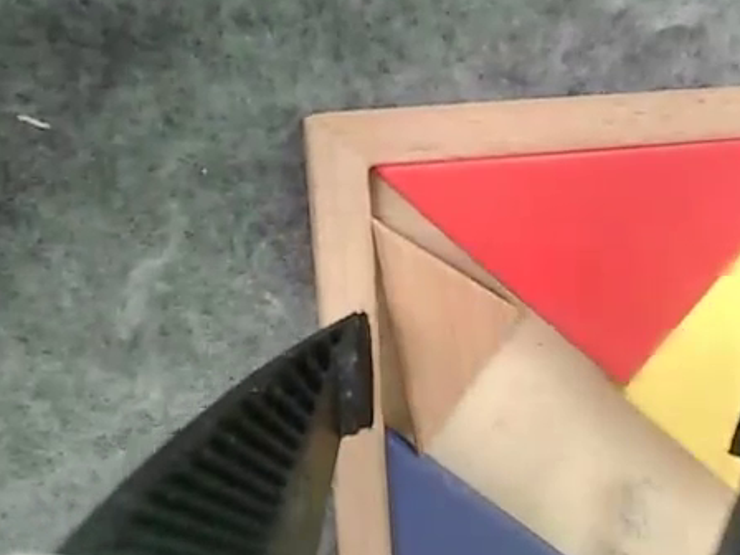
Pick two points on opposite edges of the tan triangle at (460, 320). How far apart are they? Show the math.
Real size ~ 2.6 cm
Endpoints: (394, 335), (513, 309)
Size in pixels = sqrt((513 - 394)**2 + (335 - 309)**2) = 122 px
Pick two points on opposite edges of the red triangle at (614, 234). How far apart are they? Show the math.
Real size ~ 5.0 cm
Endpoints: (608, 150), (625, 379)
Size in pixels = sqrt((625 - 608)**2 + (379 - 150)**2) = 230 px
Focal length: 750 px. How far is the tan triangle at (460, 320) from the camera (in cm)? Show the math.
Distance = focal length * real size / size in pixels = 750 * 2.6 / 122 = 16.0 cm
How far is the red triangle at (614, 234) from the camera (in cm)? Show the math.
Distance = focal length * real size / size in pixels = 750 * 5.0 / 230 = 16.3 cm
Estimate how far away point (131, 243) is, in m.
0.146
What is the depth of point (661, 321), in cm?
16.3
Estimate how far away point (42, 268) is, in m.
0.143
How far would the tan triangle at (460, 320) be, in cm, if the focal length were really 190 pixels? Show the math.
Distance = focal length * real size / size in pixels = 190 * 2.6 / 122 = 4.0 cm
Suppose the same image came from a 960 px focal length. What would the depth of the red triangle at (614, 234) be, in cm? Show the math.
Distance = focal length * real size / size in pixels = 960 * 5.0 / 230 = 20.9 cm
